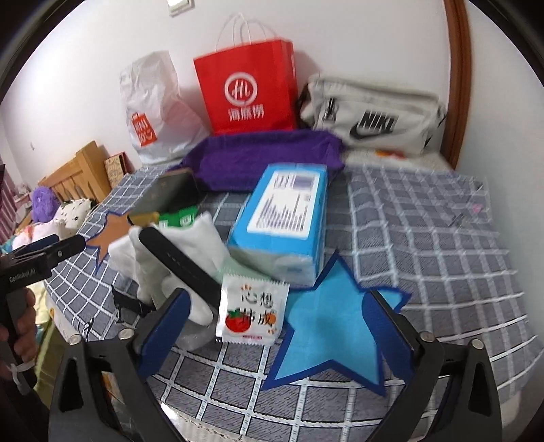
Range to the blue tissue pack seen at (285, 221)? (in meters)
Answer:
0.217m
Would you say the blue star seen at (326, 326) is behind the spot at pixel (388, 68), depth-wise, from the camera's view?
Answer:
no
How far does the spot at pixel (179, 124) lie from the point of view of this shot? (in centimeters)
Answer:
45.8cm
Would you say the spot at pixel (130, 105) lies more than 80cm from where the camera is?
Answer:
no
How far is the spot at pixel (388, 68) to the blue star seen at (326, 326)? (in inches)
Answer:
25.0in
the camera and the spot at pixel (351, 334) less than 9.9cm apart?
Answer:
no
